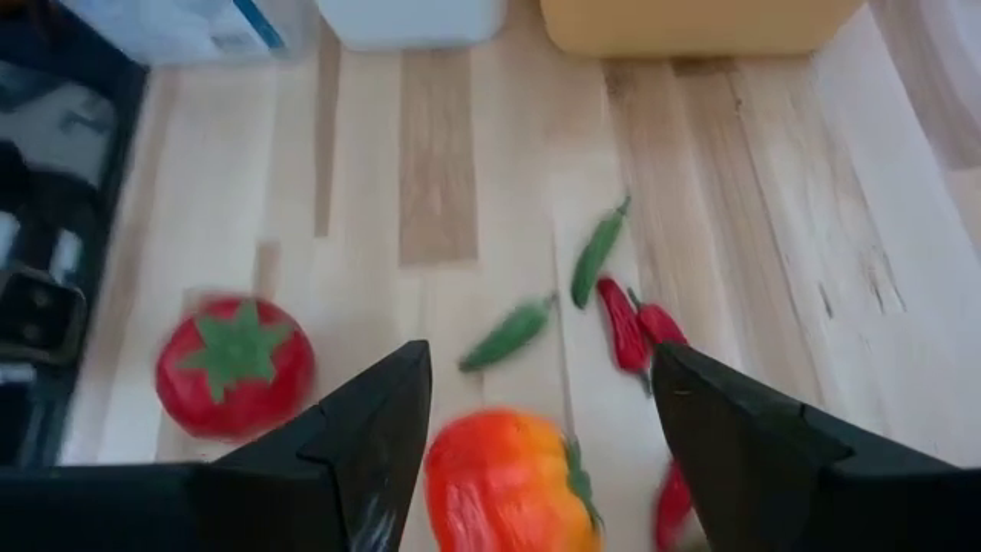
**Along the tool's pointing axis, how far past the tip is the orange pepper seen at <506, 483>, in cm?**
The orange pepper seen at <506, 483> is 4.3 centimetres ahead.

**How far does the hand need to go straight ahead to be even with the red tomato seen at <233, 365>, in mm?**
The red tomato seen at <233, 365> is 88 millimetres ahead.

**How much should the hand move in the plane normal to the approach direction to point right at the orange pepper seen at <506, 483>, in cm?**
The sideways and vertical offset from the gripper's axis to the orange pepper seen at <506, 483> is 0.8 centimetres left and 7.4 centimetres down.

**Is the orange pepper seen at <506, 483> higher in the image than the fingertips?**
No.

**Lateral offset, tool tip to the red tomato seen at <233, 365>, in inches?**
From here, 4.9 inches left.

